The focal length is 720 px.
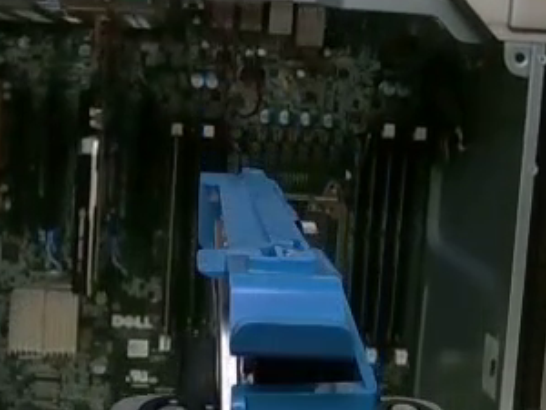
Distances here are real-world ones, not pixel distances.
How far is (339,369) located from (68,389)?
1.355 ft

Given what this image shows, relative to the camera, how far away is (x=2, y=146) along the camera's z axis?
454 mm

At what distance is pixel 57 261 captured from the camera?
1.549 ft

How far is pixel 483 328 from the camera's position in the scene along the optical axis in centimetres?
41.1

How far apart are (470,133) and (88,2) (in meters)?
0.233

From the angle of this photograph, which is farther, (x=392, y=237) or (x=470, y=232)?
(x=392, y=237)

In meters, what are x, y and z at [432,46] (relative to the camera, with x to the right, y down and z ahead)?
(0.103, -0.104, 0.475)

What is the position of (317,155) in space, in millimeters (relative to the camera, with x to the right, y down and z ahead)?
(29, -33, 483)

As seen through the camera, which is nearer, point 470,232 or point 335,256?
point 470,232

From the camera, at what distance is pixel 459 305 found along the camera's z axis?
1.473 feet

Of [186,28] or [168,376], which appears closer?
[186,28]

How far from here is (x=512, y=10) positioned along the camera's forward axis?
32.9 centimetres

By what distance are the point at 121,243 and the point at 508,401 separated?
0.822 feet

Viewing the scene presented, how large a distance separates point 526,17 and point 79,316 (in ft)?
1.078

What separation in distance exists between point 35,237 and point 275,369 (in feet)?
1.267

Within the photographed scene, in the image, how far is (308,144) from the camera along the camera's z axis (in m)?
0.482

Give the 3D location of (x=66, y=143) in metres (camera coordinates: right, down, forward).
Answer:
(-0.135, -0.040, 0.462)

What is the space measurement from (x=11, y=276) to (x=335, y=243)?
21.7cm

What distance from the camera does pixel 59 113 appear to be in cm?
45.8

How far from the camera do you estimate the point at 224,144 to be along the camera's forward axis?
0.472 meters

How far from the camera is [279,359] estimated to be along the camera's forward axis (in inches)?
4.59
